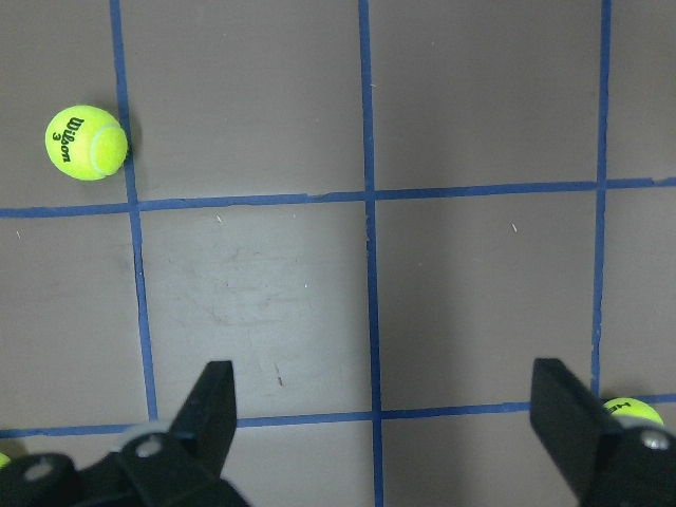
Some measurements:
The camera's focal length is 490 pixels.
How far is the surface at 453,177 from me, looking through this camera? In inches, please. Around 19.9 in.
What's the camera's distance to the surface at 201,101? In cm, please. Around 49.2 cm.
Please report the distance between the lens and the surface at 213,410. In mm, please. Around 118 mm.
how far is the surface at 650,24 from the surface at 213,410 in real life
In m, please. Around 0.589 m.
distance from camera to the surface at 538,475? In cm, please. Around 53.3 cm.
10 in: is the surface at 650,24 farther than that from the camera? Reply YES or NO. YES.
